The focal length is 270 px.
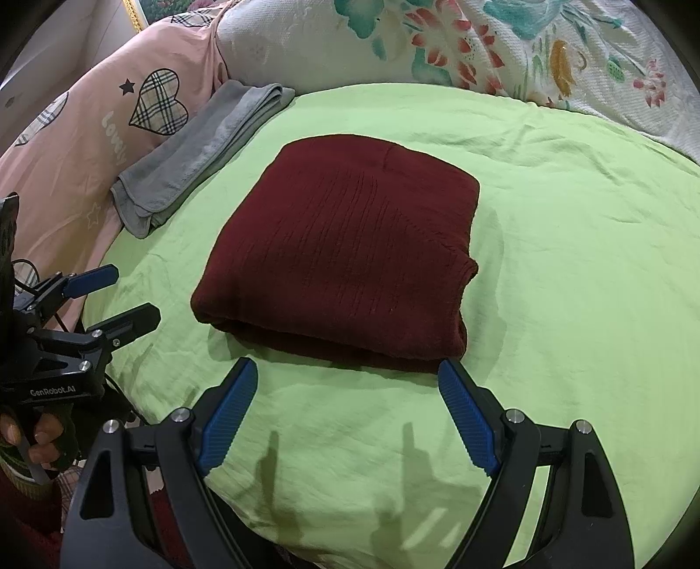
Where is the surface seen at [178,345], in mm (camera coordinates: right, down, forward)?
(-183, 61, 247)

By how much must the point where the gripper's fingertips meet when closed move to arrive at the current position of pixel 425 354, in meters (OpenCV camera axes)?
(0.048, 0.005, 0.033)

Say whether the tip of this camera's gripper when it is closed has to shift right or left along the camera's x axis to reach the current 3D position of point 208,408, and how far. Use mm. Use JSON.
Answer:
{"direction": "left", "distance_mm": 49}

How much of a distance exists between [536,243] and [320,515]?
296 mm

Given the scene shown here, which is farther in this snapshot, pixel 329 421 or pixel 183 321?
pixel 183 321

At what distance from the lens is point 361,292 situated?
6.97 inches

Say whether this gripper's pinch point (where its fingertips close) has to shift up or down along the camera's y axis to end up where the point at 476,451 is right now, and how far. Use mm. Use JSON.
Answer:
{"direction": "down", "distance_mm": 19}

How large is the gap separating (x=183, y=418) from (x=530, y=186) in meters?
0.379

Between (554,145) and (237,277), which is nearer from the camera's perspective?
(237,277)

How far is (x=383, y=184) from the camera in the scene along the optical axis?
0.229 m

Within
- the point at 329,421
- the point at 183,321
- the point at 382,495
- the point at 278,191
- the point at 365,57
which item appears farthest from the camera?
the point at 365,57

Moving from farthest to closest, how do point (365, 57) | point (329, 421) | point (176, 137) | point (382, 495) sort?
point (176, 137), point (365, 57), point (329, 421), point (382, 495)

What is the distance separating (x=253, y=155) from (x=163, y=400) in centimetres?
45.2

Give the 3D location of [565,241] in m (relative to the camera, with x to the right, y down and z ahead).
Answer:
(0.217, -0.048, 0.199)

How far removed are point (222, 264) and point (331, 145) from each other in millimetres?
192

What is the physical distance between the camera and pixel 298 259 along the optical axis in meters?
0.181

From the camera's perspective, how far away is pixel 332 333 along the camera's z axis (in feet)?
0.572

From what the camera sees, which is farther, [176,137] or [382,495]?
[176,137]

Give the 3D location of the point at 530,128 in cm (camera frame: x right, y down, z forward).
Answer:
(28.1, -24.8, 28.5)

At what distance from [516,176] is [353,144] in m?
0.214

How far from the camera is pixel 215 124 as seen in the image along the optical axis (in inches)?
20.02

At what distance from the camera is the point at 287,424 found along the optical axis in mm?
180

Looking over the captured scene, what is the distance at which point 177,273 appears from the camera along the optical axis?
0.315 metres

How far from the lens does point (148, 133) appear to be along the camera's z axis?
459 millimetres

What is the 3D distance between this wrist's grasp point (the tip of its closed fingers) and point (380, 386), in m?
0.068

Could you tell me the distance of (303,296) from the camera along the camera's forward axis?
0.579 ft
